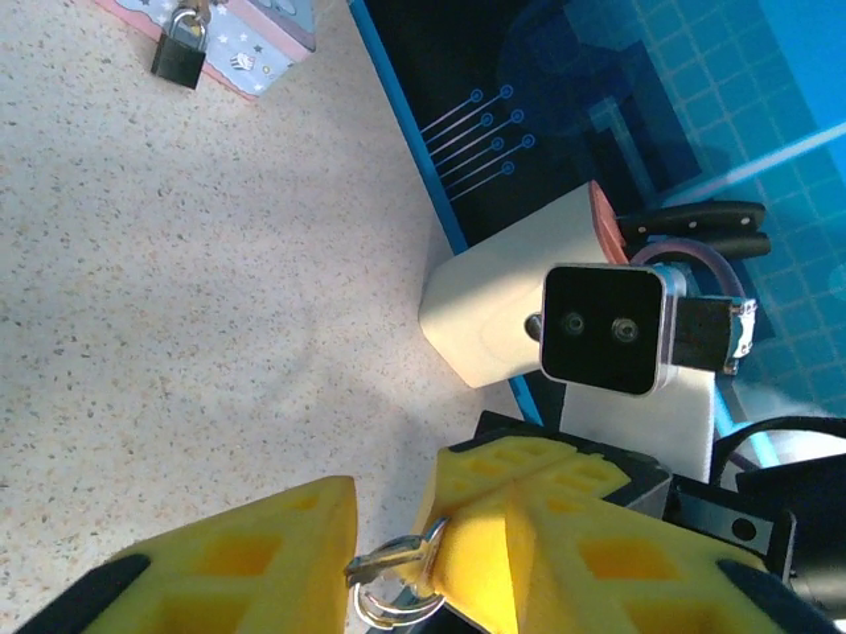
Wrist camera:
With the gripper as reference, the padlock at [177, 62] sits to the left.
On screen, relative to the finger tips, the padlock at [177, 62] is higher.
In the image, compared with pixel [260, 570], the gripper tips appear higher.
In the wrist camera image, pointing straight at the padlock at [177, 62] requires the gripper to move up.
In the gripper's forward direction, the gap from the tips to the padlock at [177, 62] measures 338 millimetres.
